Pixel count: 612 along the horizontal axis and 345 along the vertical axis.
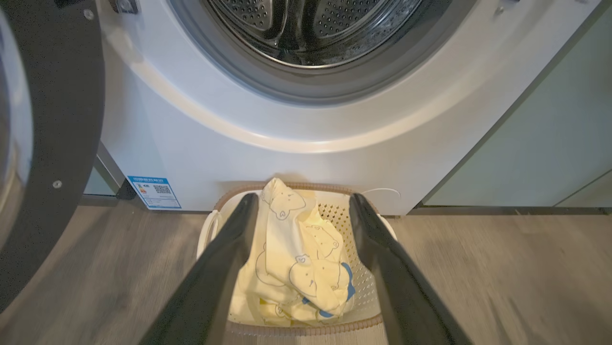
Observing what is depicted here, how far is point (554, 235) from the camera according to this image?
0.658 meters

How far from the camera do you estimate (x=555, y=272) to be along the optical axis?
576mm

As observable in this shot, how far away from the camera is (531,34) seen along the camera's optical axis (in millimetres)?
250

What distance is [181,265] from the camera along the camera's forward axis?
1.506ft

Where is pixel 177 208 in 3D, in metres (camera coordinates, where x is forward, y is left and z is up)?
(0.495, 0.274, -0.088)

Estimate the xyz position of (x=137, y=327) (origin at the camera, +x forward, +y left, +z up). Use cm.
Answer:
(38.6, 28.9, -27.6)

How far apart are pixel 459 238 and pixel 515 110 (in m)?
0.390

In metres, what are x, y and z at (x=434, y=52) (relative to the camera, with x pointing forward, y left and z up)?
(0.283, -0.159, 0.141)

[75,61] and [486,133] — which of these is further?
[486,133]

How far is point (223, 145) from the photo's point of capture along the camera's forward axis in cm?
35.9

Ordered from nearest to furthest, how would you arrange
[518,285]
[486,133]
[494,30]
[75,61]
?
[75,61] → [494,30] → [486,133] → [518,285]

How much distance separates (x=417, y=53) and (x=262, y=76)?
194 millimetres

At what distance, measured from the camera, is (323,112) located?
0.345 m

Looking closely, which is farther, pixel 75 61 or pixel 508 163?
pixel 508 163

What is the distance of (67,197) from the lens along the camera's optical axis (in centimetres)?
22.4

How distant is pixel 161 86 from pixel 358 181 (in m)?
0.351

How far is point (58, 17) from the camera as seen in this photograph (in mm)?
165

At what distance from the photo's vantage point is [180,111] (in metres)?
0.306

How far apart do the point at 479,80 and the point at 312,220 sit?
355 mm

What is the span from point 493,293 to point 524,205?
0.246 m

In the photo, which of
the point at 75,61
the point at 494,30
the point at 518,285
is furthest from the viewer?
the point at 518,285

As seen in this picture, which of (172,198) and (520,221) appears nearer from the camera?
(172,198)

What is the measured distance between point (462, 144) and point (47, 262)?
0.798 meters
